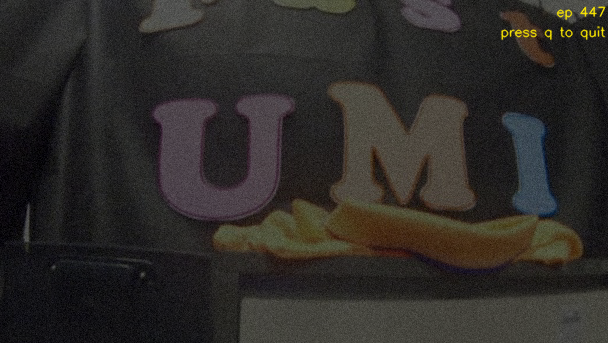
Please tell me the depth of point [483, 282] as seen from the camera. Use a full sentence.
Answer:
In this image, the depth of point [483, 282] is roughly 230 mm.
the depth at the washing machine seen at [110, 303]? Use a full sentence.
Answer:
Measured from the camera, the washing machine seen at [110, 303] is 460 mm away.
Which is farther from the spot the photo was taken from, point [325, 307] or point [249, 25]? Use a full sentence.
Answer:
As for point [325, 307] and point [249, 25], the farther away is point [249, 25].
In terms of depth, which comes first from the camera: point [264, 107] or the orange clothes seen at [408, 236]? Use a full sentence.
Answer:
Between point [264, 107] and the orange clothes seen at [408, 236], the one closer to the camera is the orange clothes seen at [408, 236].
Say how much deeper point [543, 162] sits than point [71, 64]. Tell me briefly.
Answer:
Relative to point [71, 64], point [543, 162] is further back by 125 mm.
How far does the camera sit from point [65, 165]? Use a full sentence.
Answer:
Seen from the camera, point [65, 165] lies at a depth of 692 mm.
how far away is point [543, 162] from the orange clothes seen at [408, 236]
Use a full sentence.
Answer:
The straight-line distance between the orange clothes seen at [408, 236] and point [543, 162] is 878 mm.
